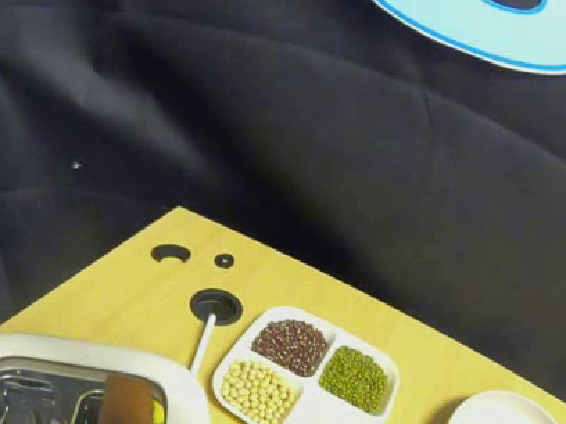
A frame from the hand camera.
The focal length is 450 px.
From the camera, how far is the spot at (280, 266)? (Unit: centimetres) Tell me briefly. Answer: The camera is separated from the spot at (280, 266) by 52.7 centimetres.
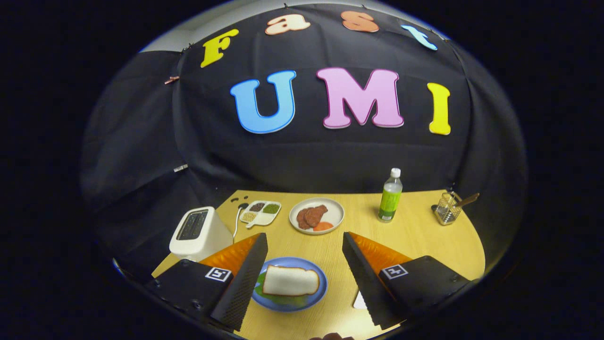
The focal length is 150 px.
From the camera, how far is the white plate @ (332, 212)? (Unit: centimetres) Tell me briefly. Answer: The camera is separated from the white plate @ (332, 212) by 56.3 centimetres.
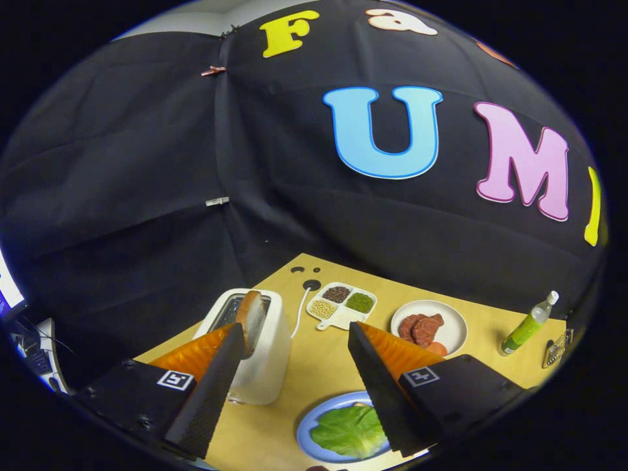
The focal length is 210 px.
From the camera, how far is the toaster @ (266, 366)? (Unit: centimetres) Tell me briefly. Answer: The camera is separated from the toaster @ (266, 366) by 22.0 centimetres.
